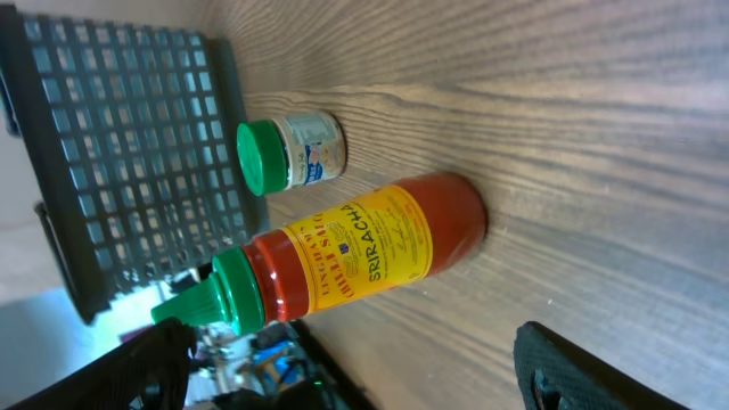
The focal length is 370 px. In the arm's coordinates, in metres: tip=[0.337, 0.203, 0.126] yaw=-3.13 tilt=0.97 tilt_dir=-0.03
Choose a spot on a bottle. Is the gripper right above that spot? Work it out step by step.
Bottle: pixel (383, 240)
Where the gripper would land: (609, 216)
Gap right in the image ≈ -0.072 m
Gap up in the image ≈ -0.022 m
Image right, in the arm's axes = (cos(yaw), sin(yaw)) = (cos(-3.13), sin(-3.13)) = (-1.000, -0.012)
Image up, in the arm's axes = (-sin(yaw), cos(yaw)) = (0.012, -1.000)
Move = gap right × image right + gap up × image up = -0.072 × (-1.000, -0.012) + (-0.022) × (0.012, -1.000) = (0.072, 0.023) m
New position = tip + move = (0.337, 0.203) + (0.072, 0.023) = (0.409, 0.226) m
Distance to move = √(0.072² + 0.023²) = 0.076 m
Lined up (within 0.02 m)? 0.076 ≥ 0.02, so no
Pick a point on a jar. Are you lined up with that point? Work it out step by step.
Jar: pixel (292, 149)
Where the gripper would land: (609, 216)
Gap right in the image ≈ -0.227 m
Gap up in the image ≈ -0.009 m (as if seen from straight overhead; perspective puts the point's pixel above the landing spot)
Image right, in the arm's axes = (cos(yaw), sin(yaw)) = (cos(-3.13), sin(-3.13)) = (-1.000, -0.012)
Image up, in the arm's axes = (-sin(yaw), cos(yaw)) = (0.012, -1.000)
Move = gap right × image right + gap up × image up = -0.227 × (-1.000, -0.012) + (-0.009) × (0.012, -1.000) = (0.227, 0.012) m
New position = tip + move = (0.337, 0.203) + (0.227, 0.012) = (0.564, 0.215) m
Distance to move = √(0.227² + 0.012²) = 0.227 m
Lined up (within 0.02 m)? 0.227 ≥ 0.02, so no
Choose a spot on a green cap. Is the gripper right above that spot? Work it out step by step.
Green cap: pixel (262, 155)
Where the gripper would land: (609, 216)
Gap right in the image ≈ -0.228 m
Gap up in the image ≈ -0.011 m (as if seen from straight overhead; perspective puts the point's pixel above the landing spot)
Image right, in the arm's axes = (cos(yaw), sin(yaw)) = (cos(-3.13), sin(-3.13)) = (-1.000, -0.012)
Image up, in the arm's axes = (-sin(yaw), cos(yaw)) = (0.012, -1.000)
Move = gap right × image right + gap up × image up = -0.228 × (-1.000, -0.012) + (-0.011) × (0.012, -1.000) = (0.228, 0.014) m
New position = tip + move = (0.337, 0.203) + (0.228, 0.014) = (0.565, 0.217) m
Distance to move = √(0.228² + 0.014²) = 0.228 m
Lined up (within 0.02 m)? 0.228 ≥ 0.02, so no
